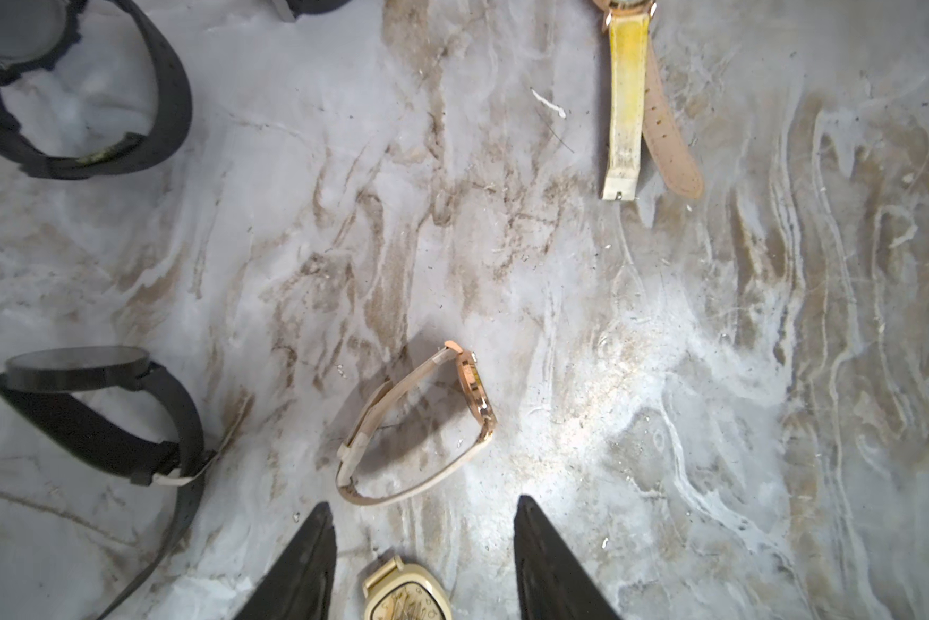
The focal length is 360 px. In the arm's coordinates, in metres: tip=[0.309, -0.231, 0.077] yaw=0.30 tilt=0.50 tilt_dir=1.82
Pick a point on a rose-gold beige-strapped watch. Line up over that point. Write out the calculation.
Rose-gold beige-strapped watch: pixel (475, 393)
Where the gripper would land: (414, 443)
Offset right in the image ≈ 0.022 m
Offset up in the image ≈ 0.025 m
Image right, in the arm's axes = (cos(yaw), sin(yaw)) = (cos(0.30), sin(0.30)) = (0.955, 0.296)
Image up, in the arm's axes = (-sin(yaw), cos(yaw)) = (-0.296, 0.955)
Move = offset right × image right + offset up × image up = 0.022 × (0.955, 0.296) + 0.025 × (-0.296, 0.955) = (0.014, 0.030) m
New position = tip + move = (0.309, -0.231) + (0.014, 0.030) = (0.323, -0.201) m
Distance to move = √(0.014² + 0.030²) = 0.033 m
Lined up to begin with (within 0.02 m)? 0.033 ≥ 0.02, so no
